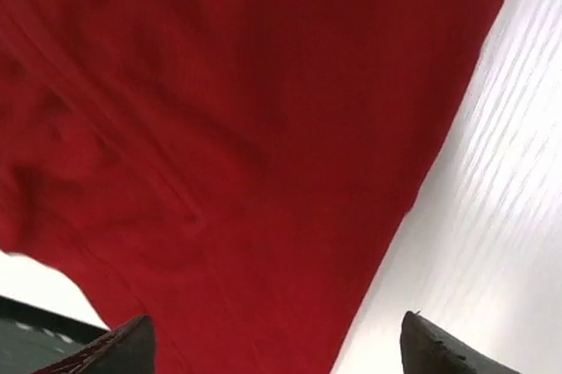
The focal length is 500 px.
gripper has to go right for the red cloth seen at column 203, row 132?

No

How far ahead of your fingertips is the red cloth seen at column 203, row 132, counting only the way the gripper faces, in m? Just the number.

0.076

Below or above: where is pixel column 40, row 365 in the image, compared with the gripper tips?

Below

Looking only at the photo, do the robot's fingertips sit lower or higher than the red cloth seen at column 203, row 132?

Lower

